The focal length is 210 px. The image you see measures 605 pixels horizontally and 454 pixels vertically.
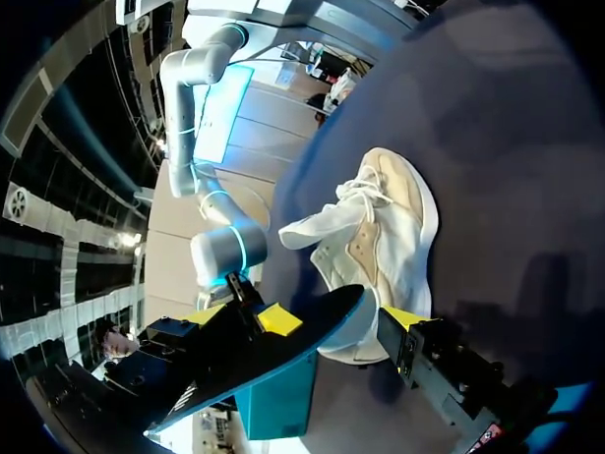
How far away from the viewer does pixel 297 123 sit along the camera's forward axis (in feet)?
8.613

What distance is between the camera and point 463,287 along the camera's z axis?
16.1 centimetres

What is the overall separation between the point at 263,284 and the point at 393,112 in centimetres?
87.1

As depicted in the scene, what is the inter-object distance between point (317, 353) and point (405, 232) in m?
0.329

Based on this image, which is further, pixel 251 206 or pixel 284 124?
pixel 284 124

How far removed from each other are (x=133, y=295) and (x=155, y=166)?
4.297 meters

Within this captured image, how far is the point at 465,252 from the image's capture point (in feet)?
0.554

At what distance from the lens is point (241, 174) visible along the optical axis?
2.217 meters

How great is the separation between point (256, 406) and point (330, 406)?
15.0cm

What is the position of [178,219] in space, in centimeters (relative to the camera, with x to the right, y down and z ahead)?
(-134.8, -8.6, 197.7)

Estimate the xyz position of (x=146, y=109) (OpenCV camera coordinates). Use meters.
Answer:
(-4.684, -3.551, 4.138)

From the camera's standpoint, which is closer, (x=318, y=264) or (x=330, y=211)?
(x=330, y=211)

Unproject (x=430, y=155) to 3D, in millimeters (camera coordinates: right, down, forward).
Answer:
(176, -99, 236)

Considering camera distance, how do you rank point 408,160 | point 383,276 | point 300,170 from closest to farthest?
point 383,276, point 408,160, point 300,170

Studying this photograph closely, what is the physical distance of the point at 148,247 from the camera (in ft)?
6.035

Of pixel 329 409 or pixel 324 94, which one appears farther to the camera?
pixel 324 94

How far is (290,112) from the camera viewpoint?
8.490 feet

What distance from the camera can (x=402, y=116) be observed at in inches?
11.69

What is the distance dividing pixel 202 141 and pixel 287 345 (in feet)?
6.873

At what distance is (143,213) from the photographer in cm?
514.4

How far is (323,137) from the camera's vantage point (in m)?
0.629

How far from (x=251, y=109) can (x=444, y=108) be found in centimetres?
268.9

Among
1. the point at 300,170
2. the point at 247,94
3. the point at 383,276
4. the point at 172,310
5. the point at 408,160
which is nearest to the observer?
the point at 383,276
